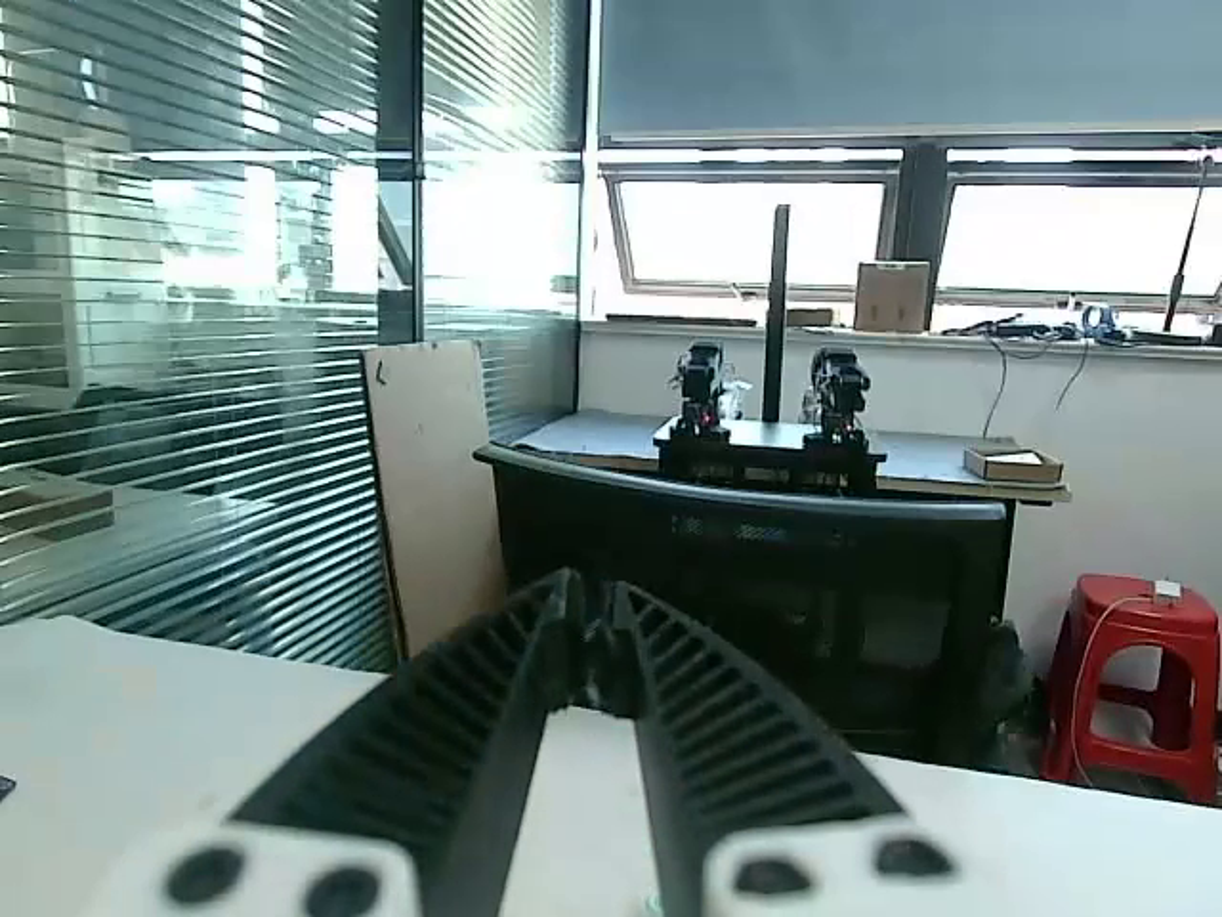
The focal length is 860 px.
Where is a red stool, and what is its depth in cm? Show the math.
Location: (1100, 625)
Opposite edges: (1129, 768), (1145, 581)
Size in the image = √((1145 − 1129)² + (768 − 581)²) = 188 px
Physical size ≈ 39.6 cm
Distance = focal length × physical size / size in the image = 860 × 39.6 / 188 = 181.1 cm
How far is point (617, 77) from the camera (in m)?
2.143
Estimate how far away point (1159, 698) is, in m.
1.875
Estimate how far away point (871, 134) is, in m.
2.002
